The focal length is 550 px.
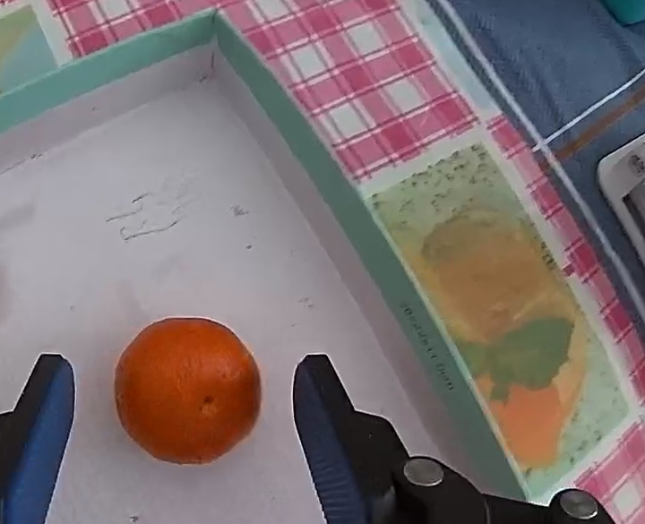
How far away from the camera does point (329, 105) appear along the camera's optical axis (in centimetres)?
18.1

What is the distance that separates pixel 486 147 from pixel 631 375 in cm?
9.8

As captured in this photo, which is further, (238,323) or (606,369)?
(606,369)

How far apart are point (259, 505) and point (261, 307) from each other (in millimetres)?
55

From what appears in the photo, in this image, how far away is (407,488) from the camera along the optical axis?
0.080 m

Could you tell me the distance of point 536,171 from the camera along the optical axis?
19.1 centimetres

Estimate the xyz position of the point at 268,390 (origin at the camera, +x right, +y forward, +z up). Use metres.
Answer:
(-0.014, 0.148, -0.035)

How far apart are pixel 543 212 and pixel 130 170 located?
14.2 cm

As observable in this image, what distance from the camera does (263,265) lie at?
6.20 inches

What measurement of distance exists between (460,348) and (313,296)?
0.049m

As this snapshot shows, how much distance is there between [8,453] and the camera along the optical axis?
2.91 inches

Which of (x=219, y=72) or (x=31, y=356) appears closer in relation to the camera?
(x=31, y=356)

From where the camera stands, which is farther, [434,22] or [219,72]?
[434,22]

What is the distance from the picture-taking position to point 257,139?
16.8 cm

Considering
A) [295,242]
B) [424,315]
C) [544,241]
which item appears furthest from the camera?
[544,241]

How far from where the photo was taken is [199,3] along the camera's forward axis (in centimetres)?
17.9

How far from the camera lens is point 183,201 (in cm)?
15.8

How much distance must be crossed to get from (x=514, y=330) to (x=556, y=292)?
2.3 centimetres

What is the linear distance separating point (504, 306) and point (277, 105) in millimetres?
95

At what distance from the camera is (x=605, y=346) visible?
0.176 meters

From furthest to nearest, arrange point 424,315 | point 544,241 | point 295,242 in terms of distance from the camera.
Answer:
point 544,241 → point 295,242 → point 424,315

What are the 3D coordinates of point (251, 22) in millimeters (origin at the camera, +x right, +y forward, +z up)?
(-22, 181, 84)

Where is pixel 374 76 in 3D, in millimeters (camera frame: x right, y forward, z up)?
(20, 188, 65)
